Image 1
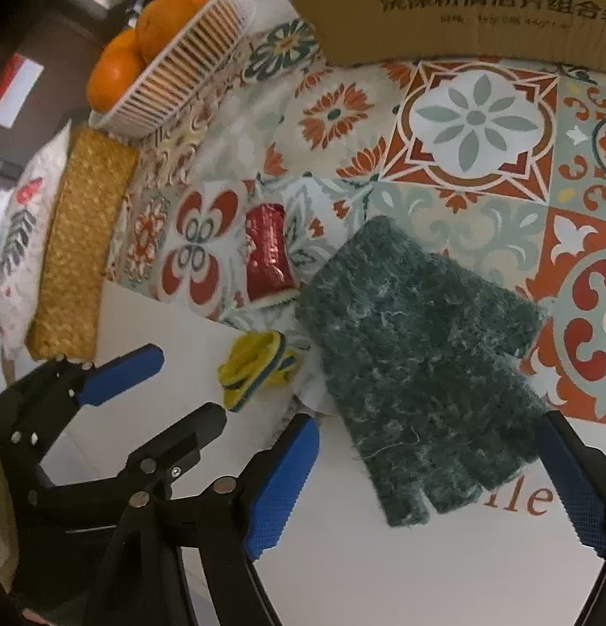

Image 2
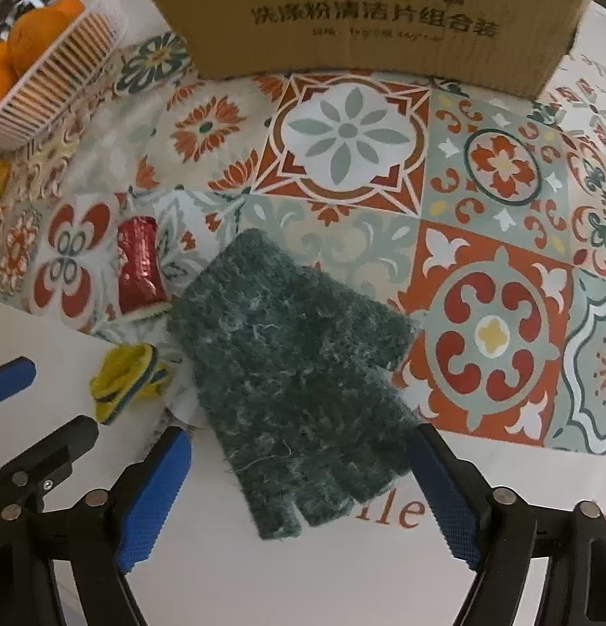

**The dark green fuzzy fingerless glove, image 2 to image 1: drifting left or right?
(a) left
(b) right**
b

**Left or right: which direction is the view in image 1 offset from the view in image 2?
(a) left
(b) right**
a

